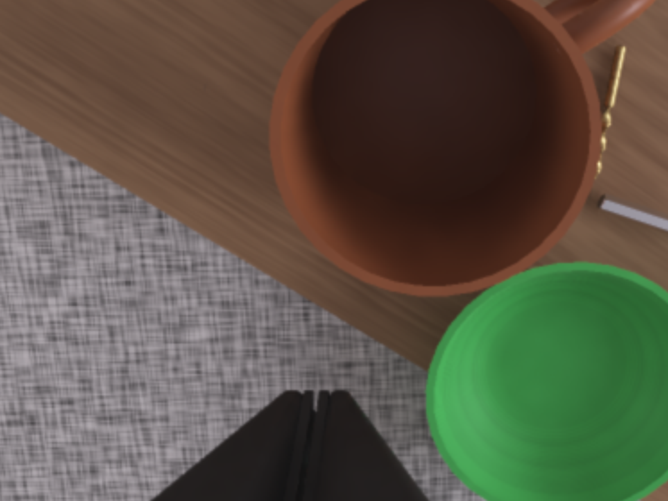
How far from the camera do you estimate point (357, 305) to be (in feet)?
1.015

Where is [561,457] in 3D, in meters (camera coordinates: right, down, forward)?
(0.092, 0.083, 0.315)

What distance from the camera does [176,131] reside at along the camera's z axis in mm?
291

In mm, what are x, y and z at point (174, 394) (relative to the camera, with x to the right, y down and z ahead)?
(-64, 58, 330)

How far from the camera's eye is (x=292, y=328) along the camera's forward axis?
0.316 metres

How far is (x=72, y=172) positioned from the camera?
0.301 metres

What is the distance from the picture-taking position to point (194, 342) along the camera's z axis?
1.054 feet

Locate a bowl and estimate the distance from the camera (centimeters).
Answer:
(570, 390), 31.1 centimeters

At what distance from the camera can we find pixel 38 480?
348 mm

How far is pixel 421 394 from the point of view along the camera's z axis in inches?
12.68

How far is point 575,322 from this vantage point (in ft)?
0.988

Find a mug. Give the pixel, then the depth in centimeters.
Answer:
(446, 124), 27.8 centimeters
